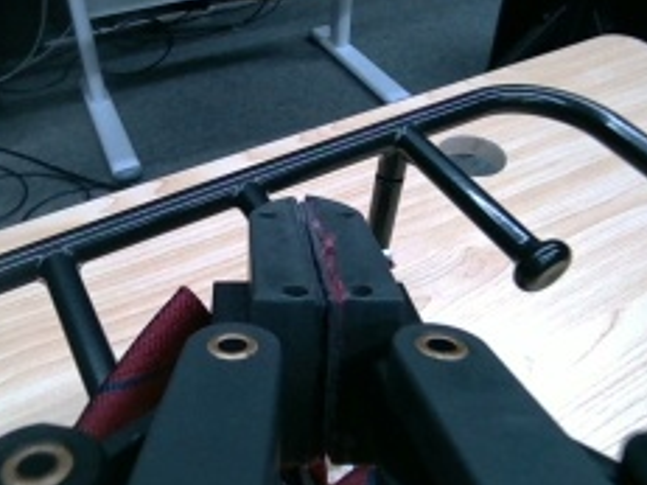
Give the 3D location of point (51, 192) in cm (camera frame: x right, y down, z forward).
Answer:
(-64.9, -11.9, 137.7)

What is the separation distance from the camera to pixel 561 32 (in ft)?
4.575

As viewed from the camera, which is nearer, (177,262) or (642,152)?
(642,152)

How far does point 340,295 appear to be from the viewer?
83mm

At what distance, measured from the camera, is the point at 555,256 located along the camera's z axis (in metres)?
0.126

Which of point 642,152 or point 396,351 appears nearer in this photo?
point 396,351

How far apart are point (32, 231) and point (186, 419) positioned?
0.372m

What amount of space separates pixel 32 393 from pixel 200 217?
226 millimetres

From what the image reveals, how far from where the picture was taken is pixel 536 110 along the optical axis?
168 mm

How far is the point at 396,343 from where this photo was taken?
0.076 meters

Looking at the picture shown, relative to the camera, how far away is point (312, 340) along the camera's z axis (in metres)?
0.084

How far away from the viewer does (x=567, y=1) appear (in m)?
1.363

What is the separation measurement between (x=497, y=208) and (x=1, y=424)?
10.61 inches

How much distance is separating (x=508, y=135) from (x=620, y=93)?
117mm

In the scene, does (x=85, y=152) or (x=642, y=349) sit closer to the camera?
(x=642, y=349)

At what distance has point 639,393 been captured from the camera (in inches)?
12.91

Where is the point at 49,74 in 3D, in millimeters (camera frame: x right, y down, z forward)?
(-835, -511, 1737)

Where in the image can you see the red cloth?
(138,365)
